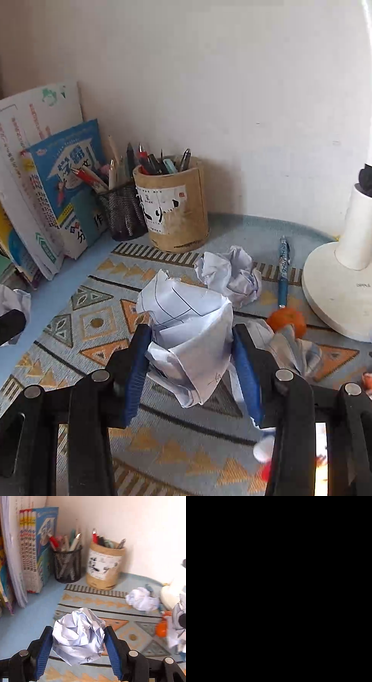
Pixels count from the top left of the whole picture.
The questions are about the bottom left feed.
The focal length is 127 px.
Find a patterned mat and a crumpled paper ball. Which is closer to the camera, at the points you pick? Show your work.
Patterned mat: at (95, 677), depth ≈ 16.9 cm
Crumpled paper ball: at (78, 635), depth ≈ 10.2 cm
Depths: 10.2 < 16.9
Closer: crumpled paper ball
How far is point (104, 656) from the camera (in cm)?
19.8
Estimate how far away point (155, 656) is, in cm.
19.2
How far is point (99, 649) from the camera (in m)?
0.102
